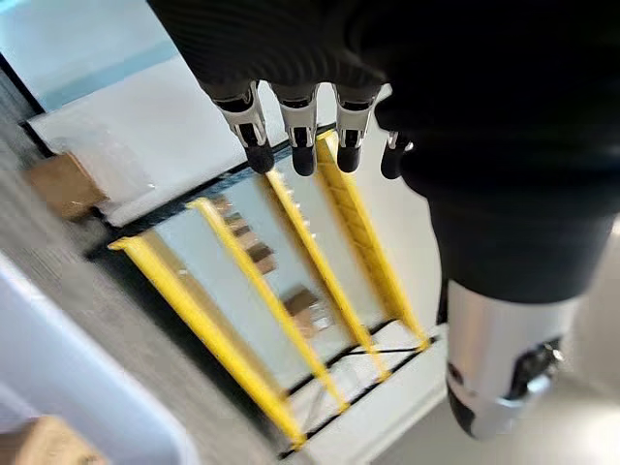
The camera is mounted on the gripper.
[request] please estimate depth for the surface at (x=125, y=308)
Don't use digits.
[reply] One hundred five centimetres
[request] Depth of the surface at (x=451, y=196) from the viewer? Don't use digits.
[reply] Seven centimetres
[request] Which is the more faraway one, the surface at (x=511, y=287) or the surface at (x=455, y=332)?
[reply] The surface at (x=455, y=332)
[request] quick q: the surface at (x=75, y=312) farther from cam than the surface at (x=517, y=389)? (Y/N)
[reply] Y
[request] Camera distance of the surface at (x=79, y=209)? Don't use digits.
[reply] One hundred two centimetres
